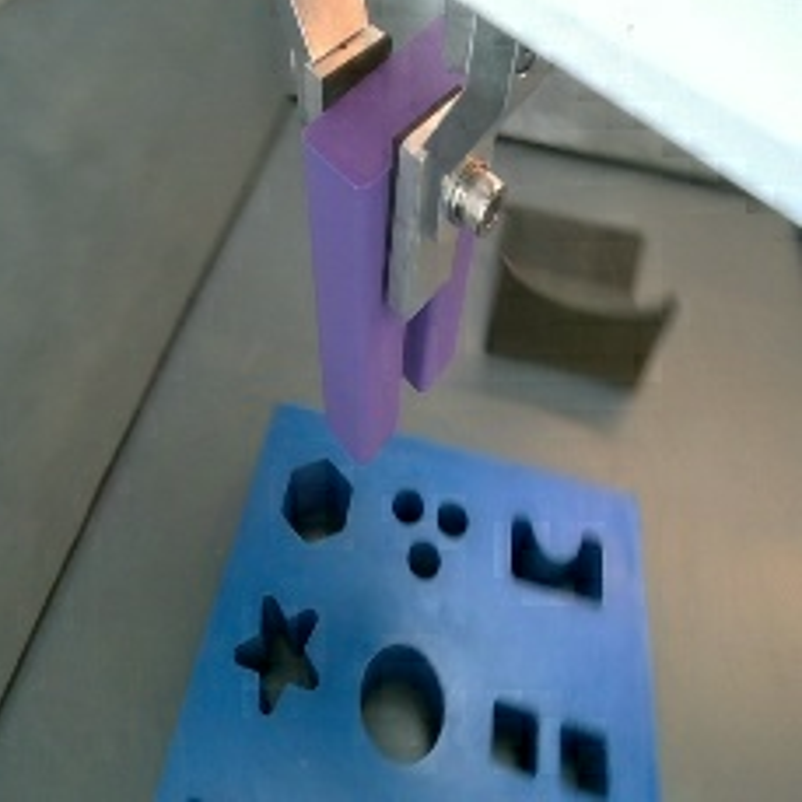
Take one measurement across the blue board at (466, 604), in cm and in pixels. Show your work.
True size ≈ 23.2 cm
Edges: (218, 604), (642, 604)
Apparent size = 642 − 218 = 424 px
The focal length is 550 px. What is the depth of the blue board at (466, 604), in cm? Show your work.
Depth = focal length × true size ÷ apparent size = 550 × 23.2 ÷ 424 = 30.1 cm
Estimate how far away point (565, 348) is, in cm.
42.2
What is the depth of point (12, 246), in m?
0.372
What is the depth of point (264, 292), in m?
0.485
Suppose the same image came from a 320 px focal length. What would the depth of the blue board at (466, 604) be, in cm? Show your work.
Depth = focal length × true size ÷ apparent size = 320 × 23.2 ÷ 424 = 17.5 cm
